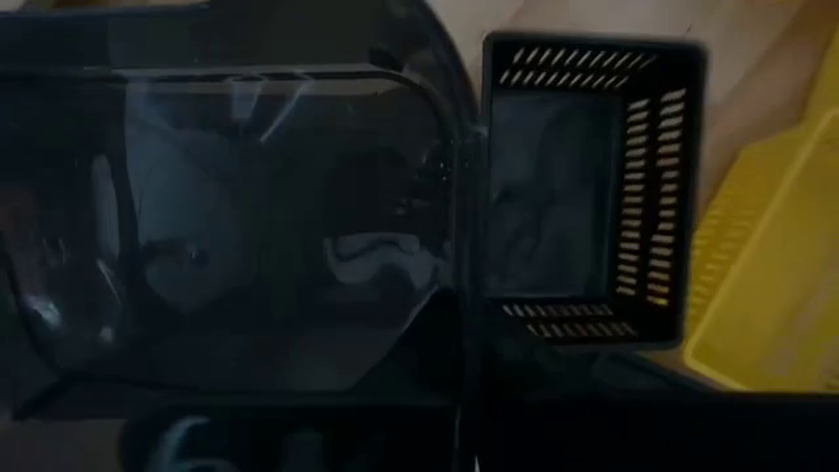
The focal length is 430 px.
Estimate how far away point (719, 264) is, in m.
0.241
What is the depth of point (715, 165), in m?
0.268
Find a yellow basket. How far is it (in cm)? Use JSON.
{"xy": [762, 346], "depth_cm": 29.0}
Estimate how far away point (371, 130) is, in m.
0.215
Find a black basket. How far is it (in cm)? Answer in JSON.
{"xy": [593, 100], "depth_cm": 25.2}
